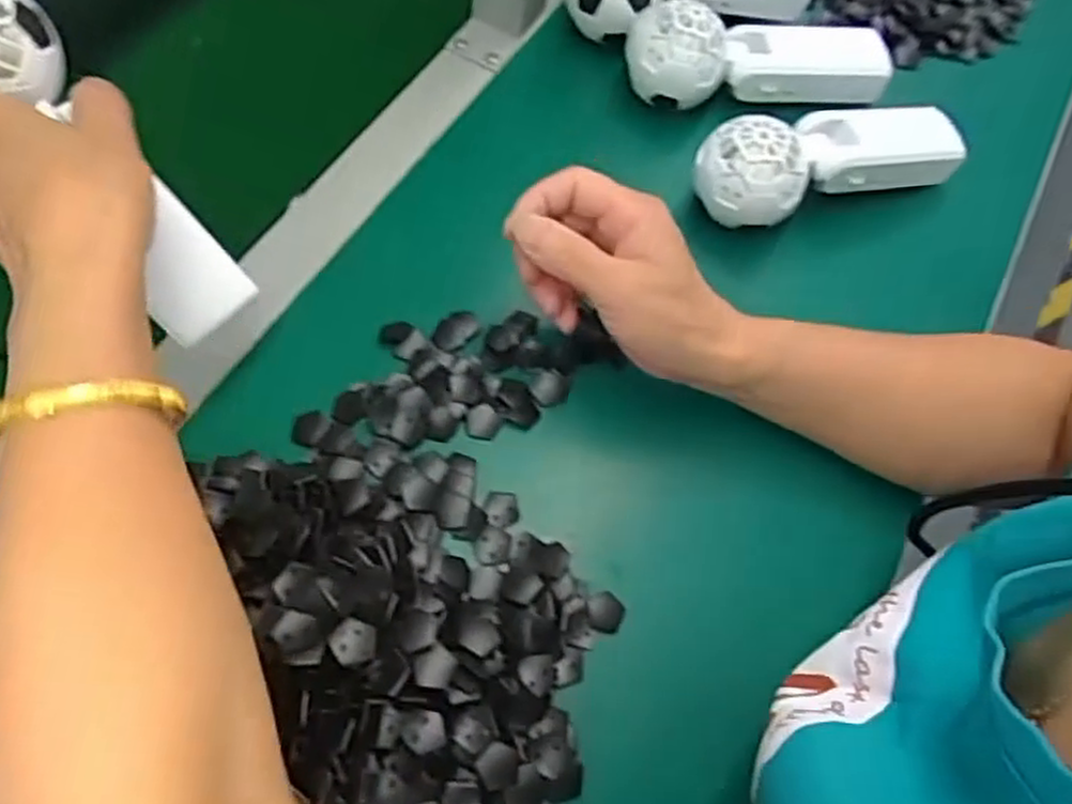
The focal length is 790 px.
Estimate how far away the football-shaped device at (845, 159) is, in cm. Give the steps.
Opposite edges: (693, 174), (965, 158)
Real size ≈ 16.2 cm
Size in the image = √((965 − 693)² + (174 − 158)²) = 272 px
Distance = focal length × real size ÷ size in the image = 790 × 16.2 ÷ 272 = 47.1 cm
